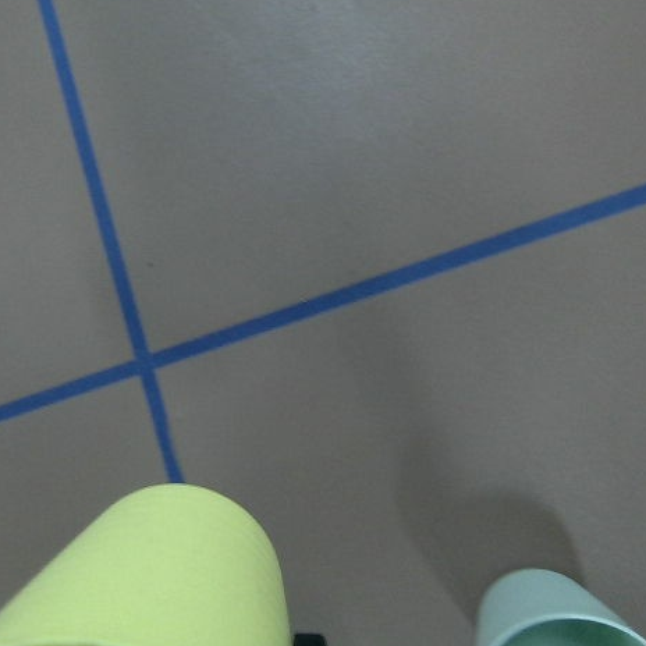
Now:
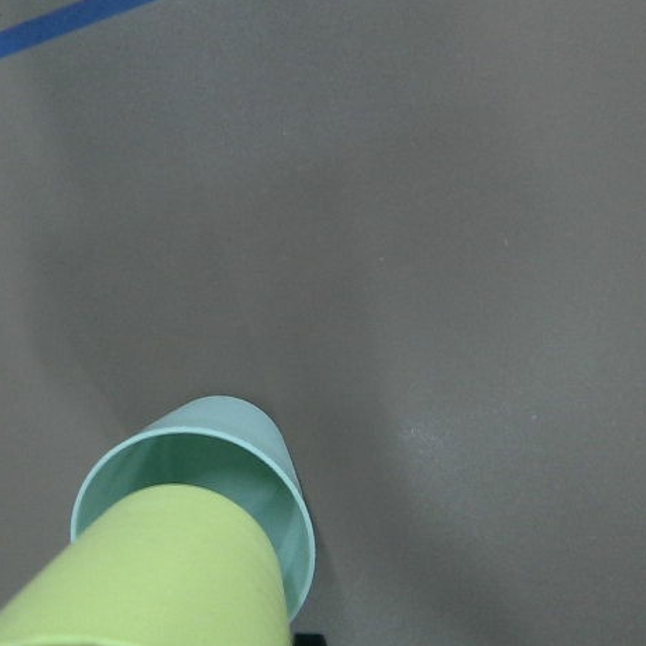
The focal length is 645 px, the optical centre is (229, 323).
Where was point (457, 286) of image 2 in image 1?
out of view
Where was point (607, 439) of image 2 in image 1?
out of view
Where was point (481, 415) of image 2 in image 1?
out of view
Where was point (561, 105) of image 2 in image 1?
out of view
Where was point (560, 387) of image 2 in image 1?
out of view
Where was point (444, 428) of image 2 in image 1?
out of view
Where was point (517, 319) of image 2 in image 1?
out of view
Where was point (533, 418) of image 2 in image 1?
out of view
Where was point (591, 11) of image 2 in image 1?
out of view
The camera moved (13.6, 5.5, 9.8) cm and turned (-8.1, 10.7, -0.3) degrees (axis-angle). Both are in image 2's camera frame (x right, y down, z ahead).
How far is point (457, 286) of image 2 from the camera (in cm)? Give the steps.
Same point in image 1: out of view, so can't triangulate
Estimated depth ≈ 26.8 cm
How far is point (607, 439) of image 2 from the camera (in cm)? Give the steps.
Same point in image 1: out of view, so can't triangulate
Estimated depth ≈ 26.9 cm
